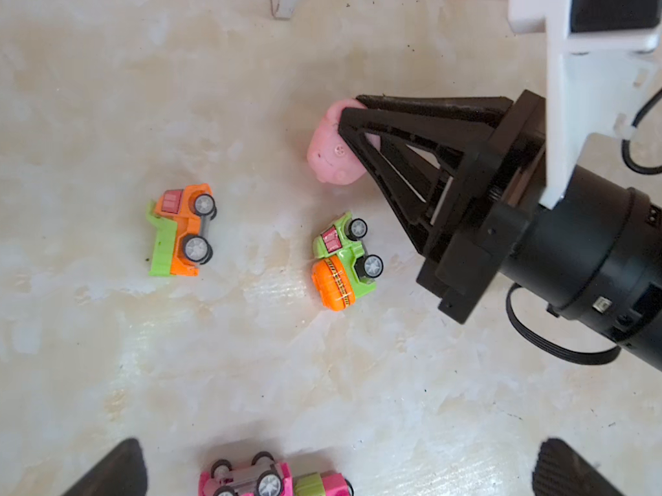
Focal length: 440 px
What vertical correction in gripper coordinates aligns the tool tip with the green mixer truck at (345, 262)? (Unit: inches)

For the arm to point straight at the green mixer truck at (345, 262), its up/down shift in the gripper's own frame is 2.0 inches down.

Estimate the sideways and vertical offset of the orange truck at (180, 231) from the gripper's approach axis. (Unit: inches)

To line the gripper up with the orange truck at (180, 231) in its own frame, it should move 3.3 inches left and 0.9 inches down.

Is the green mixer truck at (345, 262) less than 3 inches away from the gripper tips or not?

No.

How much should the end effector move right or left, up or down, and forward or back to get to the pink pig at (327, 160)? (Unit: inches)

Head 0.3 inches left, 0.0 inches up and 6.8 inches forward.

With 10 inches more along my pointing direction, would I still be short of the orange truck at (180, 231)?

No.

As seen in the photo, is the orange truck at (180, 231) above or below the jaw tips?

In the photo, the orange truck at (180, 231) is above the jaw tips.

